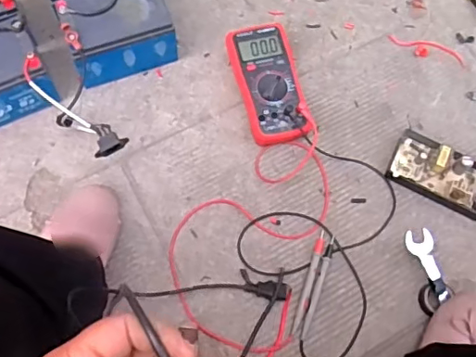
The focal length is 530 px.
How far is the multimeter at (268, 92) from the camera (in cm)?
81.3
